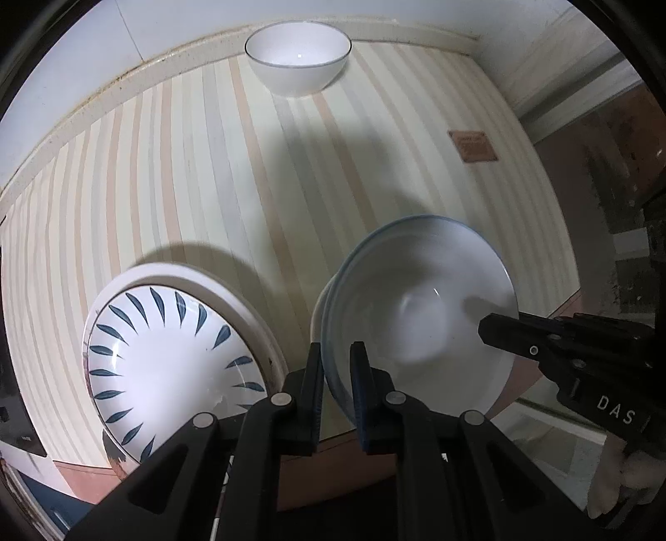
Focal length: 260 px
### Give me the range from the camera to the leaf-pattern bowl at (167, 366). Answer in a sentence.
The distance from the camera to the leaf-pattern bowl at (167, 366) is 176 mm.

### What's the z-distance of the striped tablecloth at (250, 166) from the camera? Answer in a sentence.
As far as I can tell, the striped tablecloth at (250, 166) is 212 mm from the camera.

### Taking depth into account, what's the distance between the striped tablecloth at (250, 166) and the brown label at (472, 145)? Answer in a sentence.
The distance of the striped tablecloth at (250, 166) from the brown label at (472, 145) is about 267 mm.

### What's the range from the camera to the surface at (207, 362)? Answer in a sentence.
The image puts the surface at (207, 362) at a depth of 179 mm.

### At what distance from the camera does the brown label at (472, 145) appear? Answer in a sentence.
The estimated depth of the brown label at (472, 145) from the camera is 253 mm.

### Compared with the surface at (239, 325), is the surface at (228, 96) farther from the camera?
Yes

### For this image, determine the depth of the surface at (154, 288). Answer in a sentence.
The surface at (154, 288) lies at roughly 160 mm from the camera.

